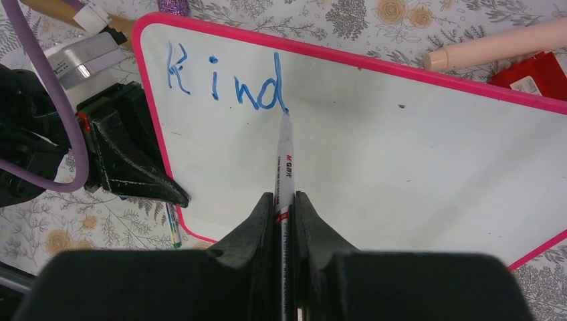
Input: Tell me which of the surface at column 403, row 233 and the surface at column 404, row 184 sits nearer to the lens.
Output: The surface at column 404, row 184.
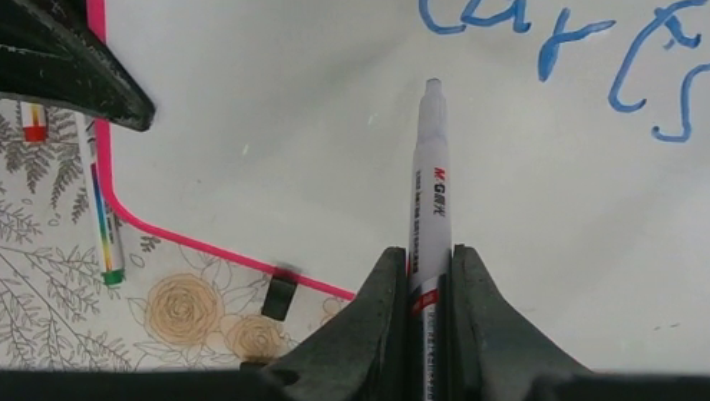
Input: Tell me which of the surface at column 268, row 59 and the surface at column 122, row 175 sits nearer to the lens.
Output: The surface at column 268, row 59.
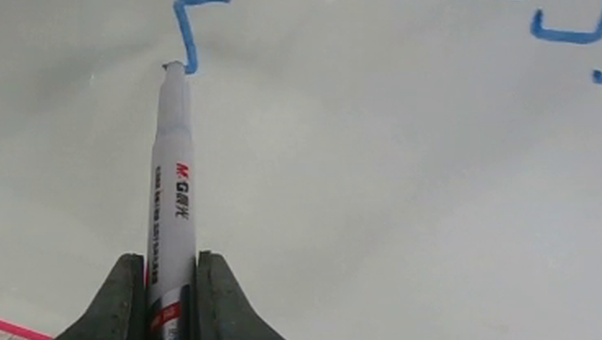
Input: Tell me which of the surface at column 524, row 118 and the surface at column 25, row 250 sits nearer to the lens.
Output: The surface at column 524, row 118.
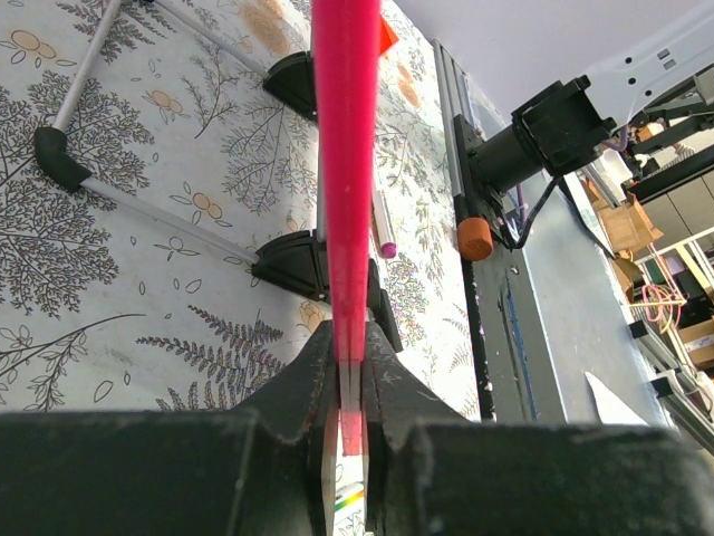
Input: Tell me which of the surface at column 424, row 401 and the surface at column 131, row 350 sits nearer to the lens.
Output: The surface at column 424, row 401.
